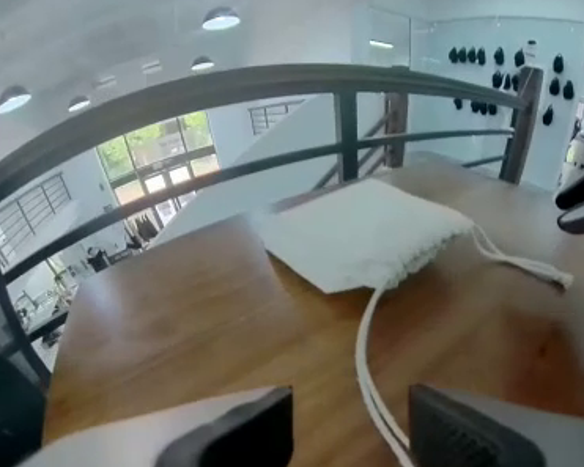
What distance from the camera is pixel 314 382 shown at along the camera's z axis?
0.553 ft

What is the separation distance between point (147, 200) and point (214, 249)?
289 millimetres

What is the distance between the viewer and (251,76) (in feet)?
1.75

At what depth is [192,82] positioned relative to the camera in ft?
1.61

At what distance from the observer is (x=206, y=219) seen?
83.37 inches

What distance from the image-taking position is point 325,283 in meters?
0.26

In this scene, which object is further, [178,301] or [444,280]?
[178,301]

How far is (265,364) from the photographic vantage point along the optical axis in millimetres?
194

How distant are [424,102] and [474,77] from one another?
1.09 m

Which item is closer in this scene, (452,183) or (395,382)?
(395,382)

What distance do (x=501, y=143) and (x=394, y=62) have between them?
7.614ft

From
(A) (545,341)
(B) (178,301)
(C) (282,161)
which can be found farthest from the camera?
(C) (282,161)

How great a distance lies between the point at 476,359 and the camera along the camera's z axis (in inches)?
5.72

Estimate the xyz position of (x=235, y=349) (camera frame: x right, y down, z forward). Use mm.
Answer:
(-58, 109, 214)

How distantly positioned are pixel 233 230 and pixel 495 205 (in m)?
0.51

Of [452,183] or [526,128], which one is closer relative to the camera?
[452,183]

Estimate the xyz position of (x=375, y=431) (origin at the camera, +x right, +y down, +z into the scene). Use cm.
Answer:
(5.2, 13.9, 12.4)

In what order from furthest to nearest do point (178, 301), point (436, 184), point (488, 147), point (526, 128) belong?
1. point (488, 147)
2. point (526, 128)
3. point (436, 184)
4. point (178, 301)

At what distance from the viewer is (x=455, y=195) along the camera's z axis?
1.410 feet

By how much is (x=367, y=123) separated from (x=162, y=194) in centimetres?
253.5

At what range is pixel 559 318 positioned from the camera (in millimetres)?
143

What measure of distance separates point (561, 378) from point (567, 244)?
29.8 centimetres

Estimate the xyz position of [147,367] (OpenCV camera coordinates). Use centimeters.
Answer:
(-15.8, 13.0, 21.7)
